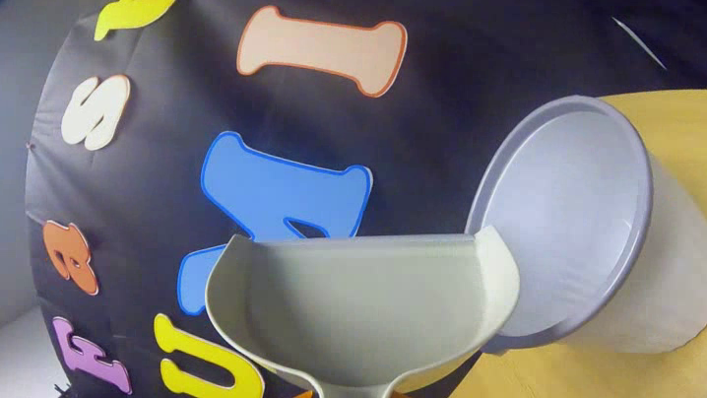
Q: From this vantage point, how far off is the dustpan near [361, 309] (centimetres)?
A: Its depth is about 17.6 centimetres.
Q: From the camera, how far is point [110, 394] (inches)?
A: That's 22.7 inches.
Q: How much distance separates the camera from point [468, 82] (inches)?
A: Around 19.2 inches.
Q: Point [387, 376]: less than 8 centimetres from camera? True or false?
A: false
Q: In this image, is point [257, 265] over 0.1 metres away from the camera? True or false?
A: true
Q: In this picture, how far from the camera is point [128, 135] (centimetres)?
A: 53.5 centimetres from the camera.
